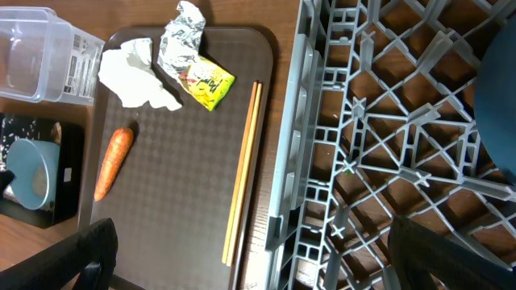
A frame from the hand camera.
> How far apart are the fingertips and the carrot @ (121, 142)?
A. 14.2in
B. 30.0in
A
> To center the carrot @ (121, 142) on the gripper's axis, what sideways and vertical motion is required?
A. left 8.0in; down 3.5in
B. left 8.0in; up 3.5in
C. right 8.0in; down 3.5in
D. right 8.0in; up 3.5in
A
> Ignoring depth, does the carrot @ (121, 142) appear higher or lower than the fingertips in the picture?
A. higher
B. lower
A
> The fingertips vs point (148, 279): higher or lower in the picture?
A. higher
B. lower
A
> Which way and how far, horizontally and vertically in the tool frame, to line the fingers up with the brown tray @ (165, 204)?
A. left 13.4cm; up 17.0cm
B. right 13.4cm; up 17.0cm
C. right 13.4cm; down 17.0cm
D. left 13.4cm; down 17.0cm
D
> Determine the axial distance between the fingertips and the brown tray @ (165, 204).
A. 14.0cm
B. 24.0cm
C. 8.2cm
B
